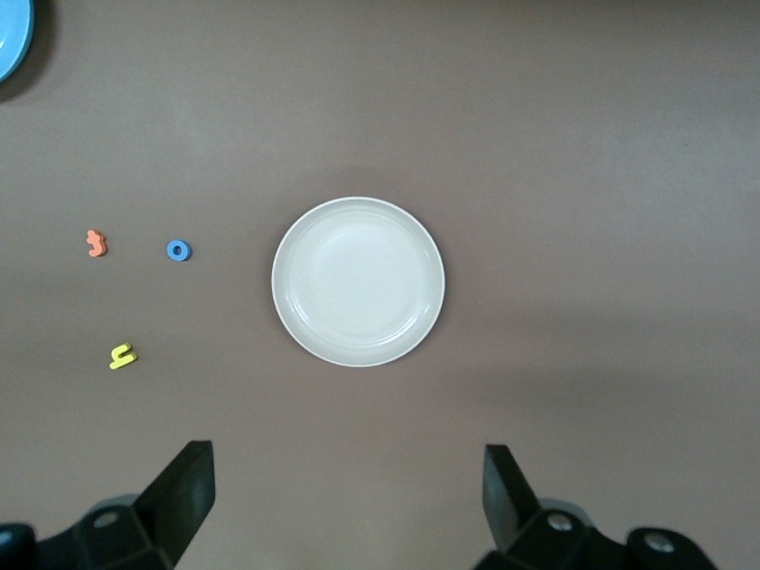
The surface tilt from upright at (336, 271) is 88 degrees.
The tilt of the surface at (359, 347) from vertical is 68 degrees.
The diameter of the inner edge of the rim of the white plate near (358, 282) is 18.7 cm.
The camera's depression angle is 80 degrees.
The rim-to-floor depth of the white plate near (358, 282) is 1.8 cm.
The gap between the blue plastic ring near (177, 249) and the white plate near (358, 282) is 10.4 cm.
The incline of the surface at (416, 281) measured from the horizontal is 19 degrees.
